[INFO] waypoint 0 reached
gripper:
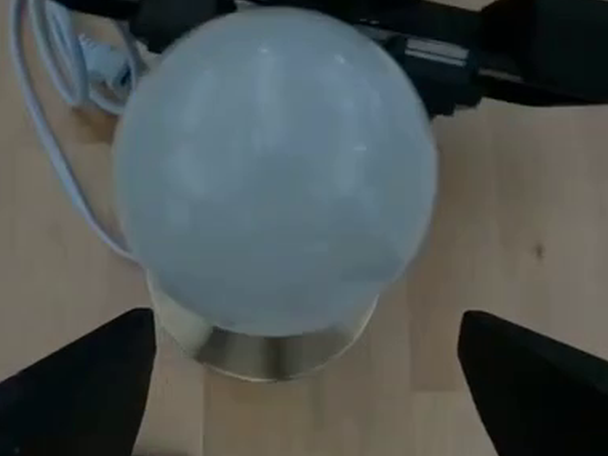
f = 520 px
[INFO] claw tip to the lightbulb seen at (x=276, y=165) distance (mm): 39
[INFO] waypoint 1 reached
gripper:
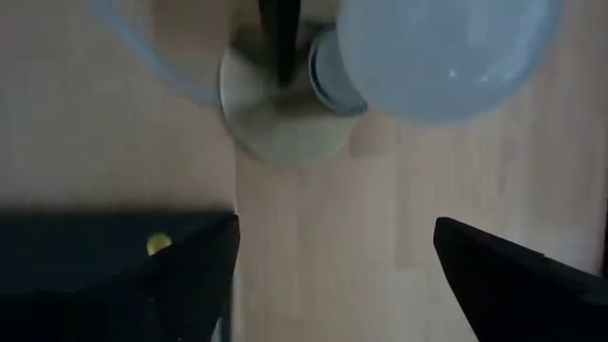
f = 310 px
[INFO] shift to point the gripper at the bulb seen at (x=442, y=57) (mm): right: 24, up: 56
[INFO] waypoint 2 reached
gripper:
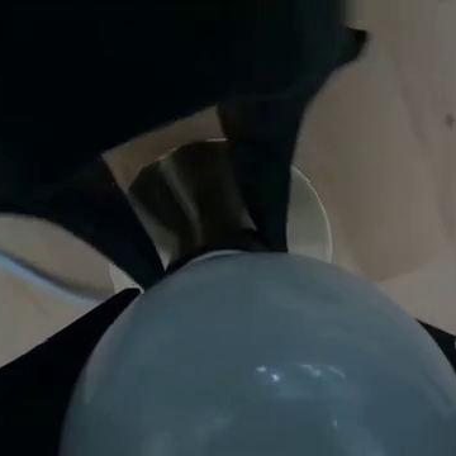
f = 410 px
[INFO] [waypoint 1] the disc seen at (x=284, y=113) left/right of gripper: left
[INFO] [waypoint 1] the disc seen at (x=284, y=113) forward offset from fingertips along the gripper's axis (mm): 113
